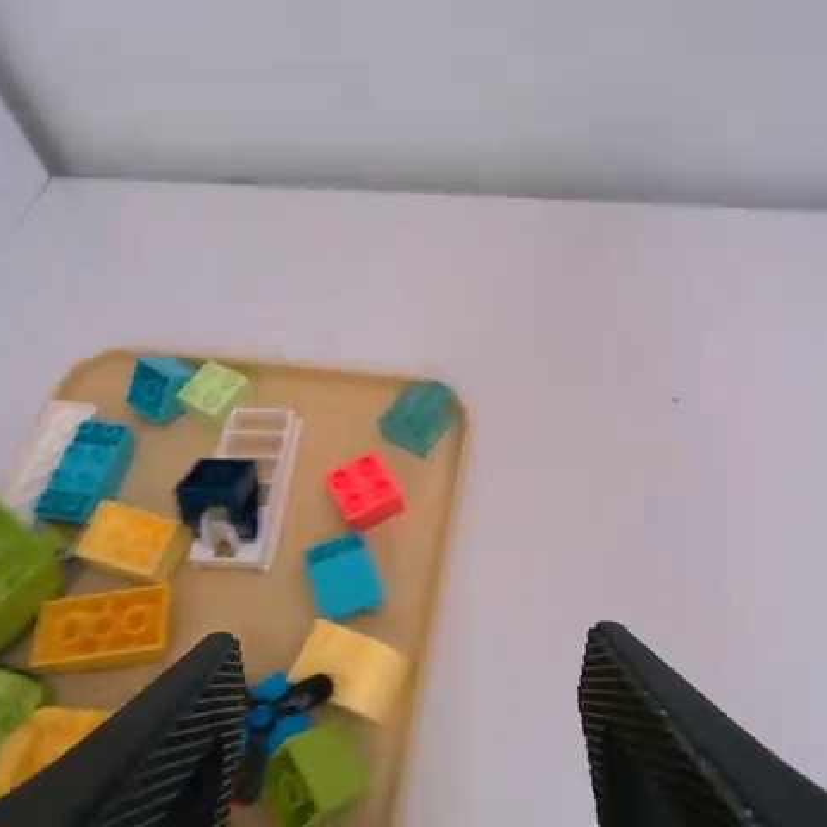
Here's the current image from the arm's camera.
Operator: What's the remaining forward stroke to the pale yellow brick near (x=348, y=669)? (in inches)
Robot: 6.0 in
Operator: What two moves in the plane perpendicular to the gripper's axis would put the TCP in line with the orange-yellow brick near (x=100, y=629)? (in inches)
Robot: left by 6.0 in, down by 6.4 in
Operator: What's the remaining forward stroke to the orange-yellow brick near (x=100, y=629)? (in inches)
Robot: 7.0 in
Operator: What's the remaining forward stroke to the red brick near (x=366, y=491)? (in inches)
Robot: 9.3 in
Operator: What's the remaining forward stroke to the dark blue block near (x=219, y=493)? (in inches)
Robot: 8.3 in
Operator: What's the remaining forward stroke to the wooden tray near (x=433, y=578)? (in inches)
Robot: 8.0 in
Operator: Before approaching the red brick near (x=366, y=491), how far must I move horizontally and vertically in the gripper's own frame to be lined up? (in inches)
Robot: left by 1.0 in, down by 4.7 in
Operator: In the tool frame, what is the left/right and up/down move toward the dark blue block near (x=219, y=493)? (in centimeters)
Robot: left by 9.5 cm, down by 10.6 cm
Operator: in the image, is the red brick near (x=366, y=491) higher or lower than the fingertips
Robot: higher
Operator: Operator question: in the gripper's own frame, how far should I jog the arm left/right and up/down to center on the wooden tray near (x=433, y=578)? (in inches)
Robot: right by 0.4 in, down by 6.0 in
